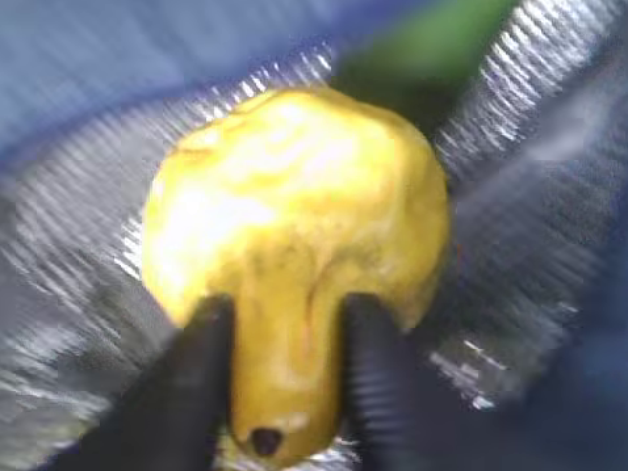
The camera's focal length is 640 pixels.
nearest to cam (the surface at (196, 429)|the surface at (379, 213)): the surface at (196, 429)
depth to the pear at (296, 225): 4.5 in
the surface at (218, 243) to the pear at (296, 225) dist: 0.6 in
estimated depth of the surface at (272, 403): 4.1 in
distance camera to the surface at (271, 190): 4.6 in
